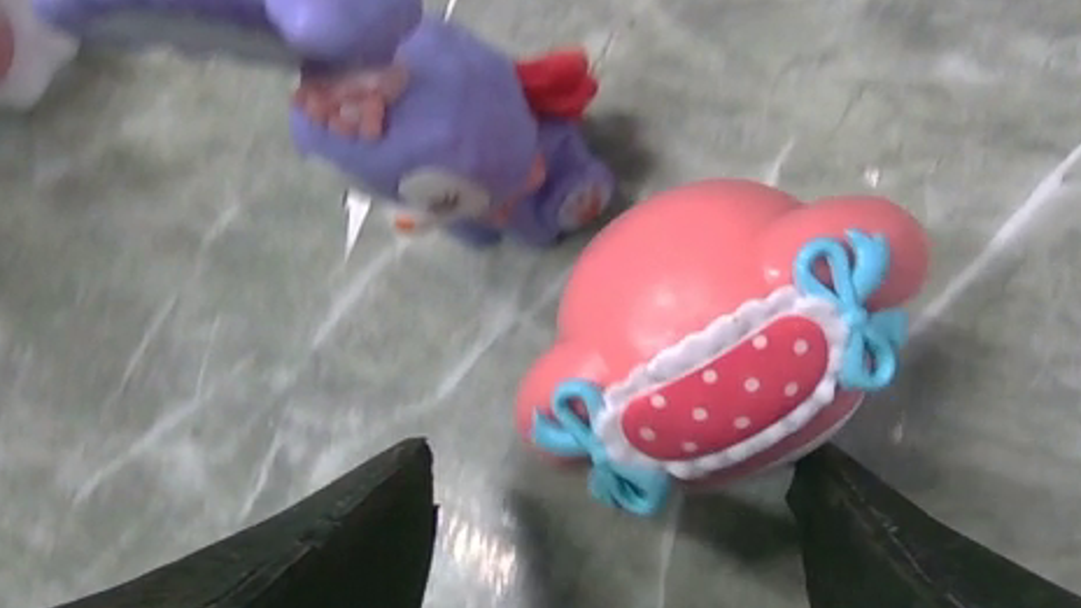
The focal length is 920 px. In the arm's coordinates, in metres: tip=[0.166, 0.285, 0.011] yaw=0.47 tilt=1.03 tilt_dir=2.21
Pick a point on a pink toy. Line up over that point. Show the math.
Pink toy: pixel (730, 317)
Going straight down, the gripper lands at: (614, 467)
Error right in the image ~ 0.027 m
Error up in the image ~ 0.018 m
Image right, in the arm's axes = (cos(yaw), sin(yaw)) = (cos(0.47), sin(0.47)) = (0.892, 0.453)
Image up, in the arm's axes = (-sin(yaw), cos(yaw)) = (-0.453, 0.892)
Move = error right * image right + error up * image up = 0.027 * (0.892, 0.453) + 0.018 * (-0.453, 0.892) = (0.016, 0.028) m
New position = tip + move = (0.166, 0.285) + (0.016, 0.028) = (0.182, 0.313) m
Length of the move = sqrt(0.016**2 + 0.028**2) = 0.032 m
Lined up already (within 0.02 m)? 0.032 >= 0.02, so no
